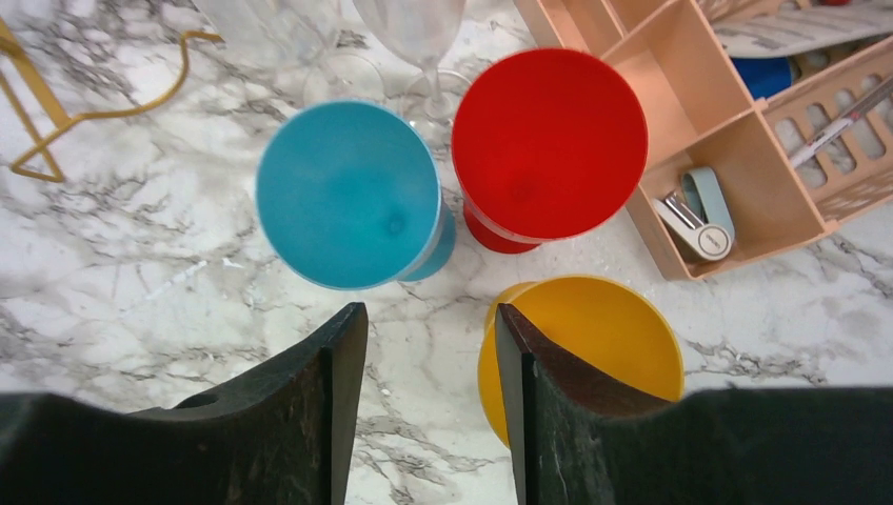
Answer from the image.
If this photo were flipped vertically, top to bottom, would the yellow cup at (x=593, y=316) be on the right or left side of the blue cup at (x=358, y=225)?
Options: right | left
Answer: right
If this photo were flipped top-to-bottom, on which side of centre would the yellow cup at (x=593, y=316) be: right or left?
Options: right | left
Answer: right
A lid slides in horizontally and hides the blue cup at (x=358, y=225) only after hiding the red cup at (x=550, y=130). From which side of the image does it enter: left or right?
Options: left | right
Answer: right
